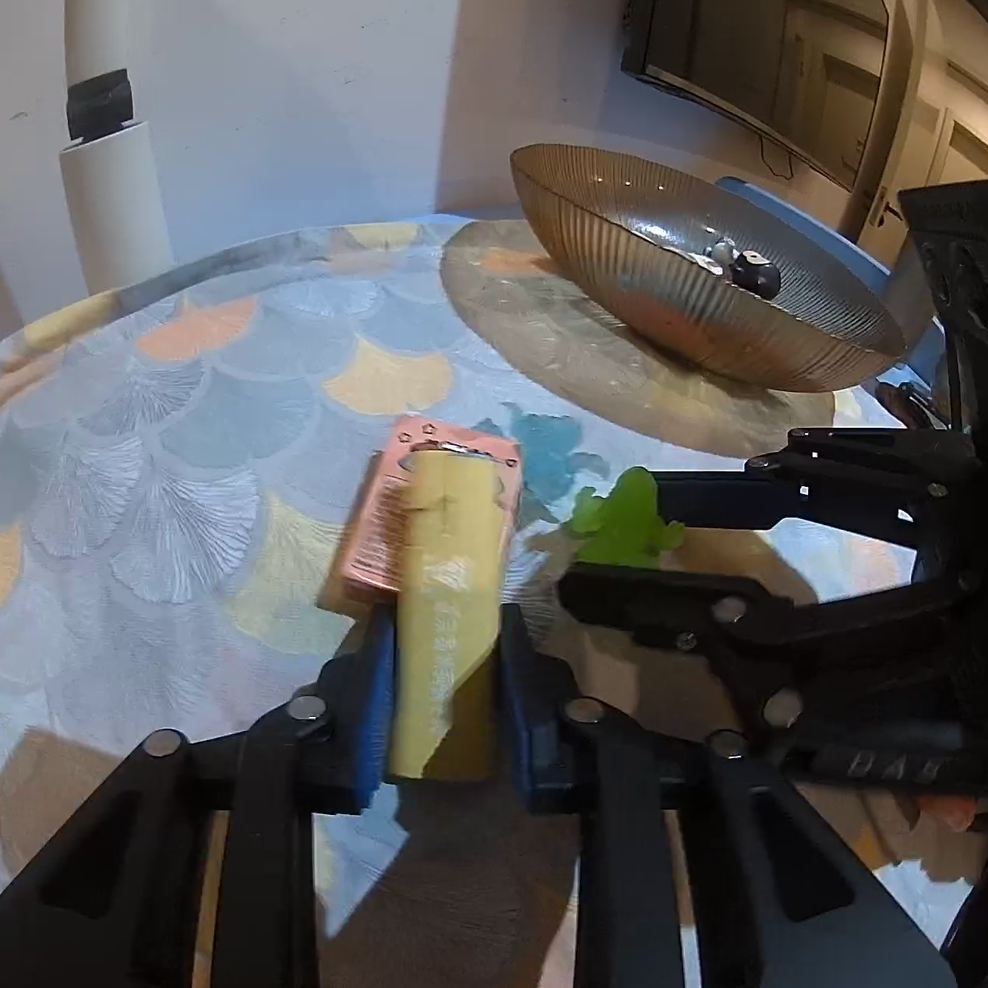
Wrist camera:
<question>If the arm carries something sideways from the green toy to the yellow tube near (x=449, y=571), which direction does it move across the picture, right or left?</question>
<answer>left</answer>
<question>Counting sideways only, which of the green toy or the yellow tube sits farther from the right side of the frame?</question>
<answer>the yellow tube</answer>
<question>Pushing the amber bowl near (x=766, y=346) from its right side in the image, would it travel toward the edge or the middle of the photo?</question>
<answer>the middle</answer>
